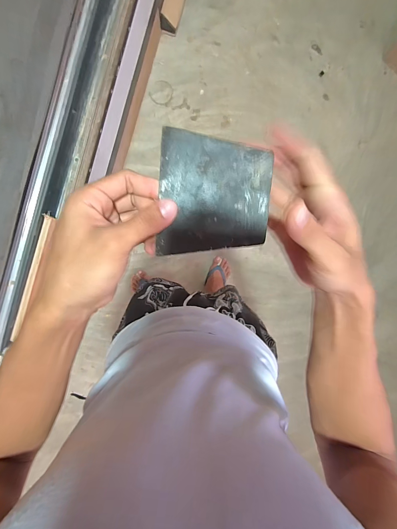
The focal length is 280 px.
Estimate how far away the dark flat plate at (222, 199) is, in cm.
23.7
